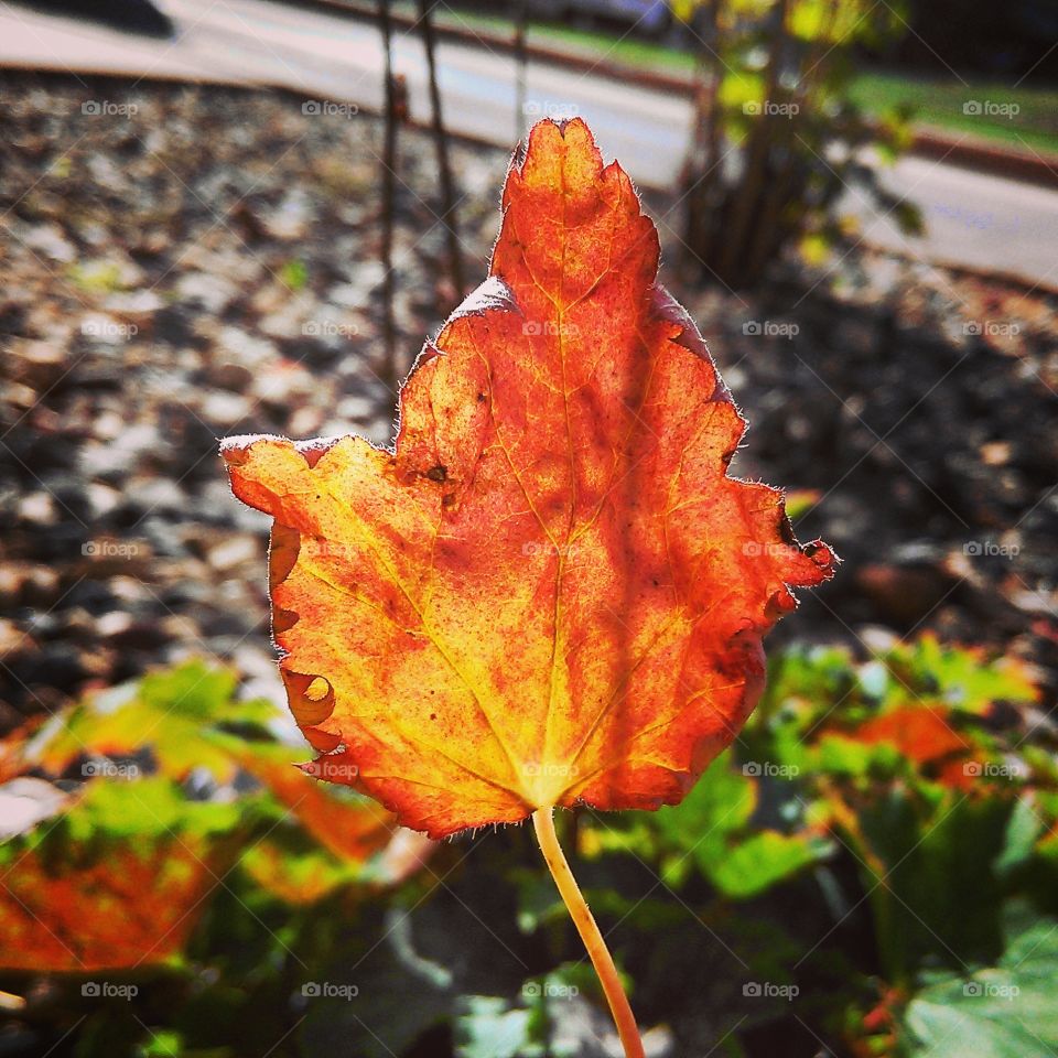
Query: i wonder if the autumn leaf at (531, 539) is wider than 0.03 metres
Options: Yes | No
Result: Yes
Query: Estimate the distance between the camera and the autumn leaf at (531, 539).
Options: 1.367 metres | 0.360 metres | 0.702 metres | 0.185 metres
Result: 0.185 metres
